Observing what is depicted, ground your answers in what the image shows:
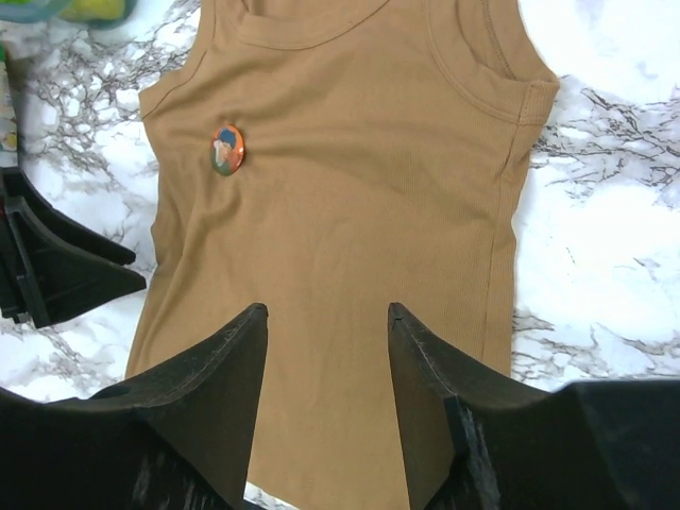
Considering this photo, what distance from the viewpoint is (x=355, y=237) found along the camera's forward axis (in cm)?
32.6

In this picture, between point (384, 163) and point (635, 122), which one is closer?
point (635, 122)

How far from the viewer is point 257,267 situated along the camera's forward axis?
363 mm

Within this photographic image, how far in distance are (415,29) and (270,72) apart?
0.412 feet

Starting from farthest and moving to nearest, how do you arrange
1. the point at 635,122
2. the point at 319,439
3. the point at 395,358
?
the point at 319,439 > the point at 635,122 > the point at 395,358

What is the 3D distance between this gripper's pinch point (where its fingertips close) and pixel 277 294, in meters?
0.214

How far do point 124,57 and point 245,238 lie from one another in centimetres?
25.3

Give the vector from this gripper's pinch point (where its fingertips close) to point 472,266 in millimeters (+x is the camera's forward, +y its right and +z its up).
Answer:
(140, 96, 14)

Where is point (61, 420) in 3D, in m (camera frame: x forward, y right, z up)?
(0.044, -0.030, -0.017)

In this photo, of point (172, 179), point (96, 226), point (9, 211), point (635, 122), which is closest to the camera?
point (635, 122)

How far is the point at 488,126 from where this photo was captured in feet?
0.921

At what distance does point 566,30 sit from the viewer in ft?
0.878

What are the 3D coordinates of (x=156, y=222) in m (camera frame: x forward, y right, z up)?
(0.412, -0.185, 0.034)

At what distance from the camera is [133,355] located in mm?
423

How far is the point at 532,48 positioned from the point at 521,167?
0.257 feet

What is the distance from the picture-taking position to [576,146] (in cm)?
26.6

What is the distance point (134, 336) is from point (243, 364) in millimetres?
368

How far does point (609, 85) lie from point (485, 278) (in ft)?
0.471

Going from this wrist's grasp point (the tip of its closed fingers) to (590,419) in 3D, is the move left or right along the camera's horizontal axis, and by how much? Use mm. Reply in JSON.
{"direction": "right", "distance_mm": 26}

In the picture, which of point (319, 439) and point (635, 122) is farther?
point (319, 439)

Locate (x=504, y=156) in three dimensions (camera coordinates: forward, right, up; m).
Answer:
(0.276, 0.107, 0.067)

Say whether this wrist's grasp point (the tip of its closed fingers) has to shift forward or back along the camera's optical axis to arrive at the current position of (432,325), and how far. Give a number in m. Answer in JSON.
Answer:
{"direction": "forward", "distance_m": 0.152}

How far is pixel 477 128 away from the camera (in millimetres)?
284

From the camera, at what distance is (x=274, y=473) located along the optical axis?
358mm

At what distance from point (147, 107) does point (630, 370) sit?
1.480 ft

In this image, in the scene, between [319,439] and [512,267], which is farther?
[319,439]

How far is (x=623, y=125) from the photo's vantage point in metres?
0.255
